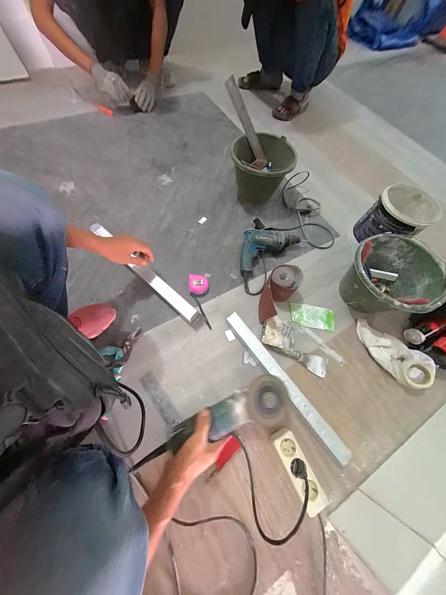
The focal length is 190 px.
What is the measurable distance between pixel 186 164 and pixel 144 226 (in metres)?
0.407

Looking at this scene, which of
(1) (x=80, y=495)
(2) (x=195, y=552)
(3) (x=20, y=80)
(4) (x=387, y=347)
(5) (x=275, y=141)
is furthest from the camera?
(3) (x=20, y=80)

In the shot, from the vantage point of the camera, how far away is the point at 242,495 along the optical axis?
1.457 ft

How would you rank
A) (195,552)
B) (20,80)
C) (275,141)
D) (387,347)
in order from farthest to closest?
(20,80), (275,141), (387,347), (195,552)

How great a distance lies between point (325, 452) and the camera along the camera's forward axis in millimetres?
488

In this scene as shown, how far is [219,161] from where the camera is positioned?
33.53 inches

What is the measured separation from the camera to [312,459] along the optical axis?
47.9 centimetres

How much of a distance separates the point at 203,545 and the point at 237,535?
76 millimetres

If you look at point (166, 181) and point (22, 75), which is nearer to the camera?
point (166, 181)

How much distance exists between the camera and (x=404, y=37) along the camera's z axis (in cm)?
140.7

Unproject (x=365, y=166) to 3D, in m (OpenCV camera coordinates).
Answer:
(0.744, -0.680, 0.984)

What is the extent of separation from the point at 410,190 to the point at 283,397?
79.4cm

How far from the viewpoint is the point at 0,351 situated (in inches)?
6.72

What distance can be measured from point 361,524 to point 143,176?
1.266m

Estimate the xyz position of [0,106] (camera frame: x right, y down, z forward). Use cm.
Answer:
(-108.2, -93.0, 91.9)

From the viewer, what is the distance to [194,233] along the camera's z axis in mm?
746

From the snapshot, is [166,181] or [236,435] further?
[166,181]

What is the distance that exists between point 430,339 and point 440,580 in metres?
0.565

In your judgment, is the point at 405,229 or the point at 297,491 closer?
the point at 297,491

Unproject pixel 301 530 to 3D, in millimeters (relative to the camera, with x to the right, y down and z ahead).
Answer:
(178, 525, 426)

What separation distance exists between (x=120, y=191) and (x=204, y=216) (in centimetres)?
41.2

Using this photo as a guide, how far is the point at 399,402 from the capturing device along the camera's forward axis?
0.542 metres

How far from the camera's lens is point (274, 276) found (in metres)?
0.576
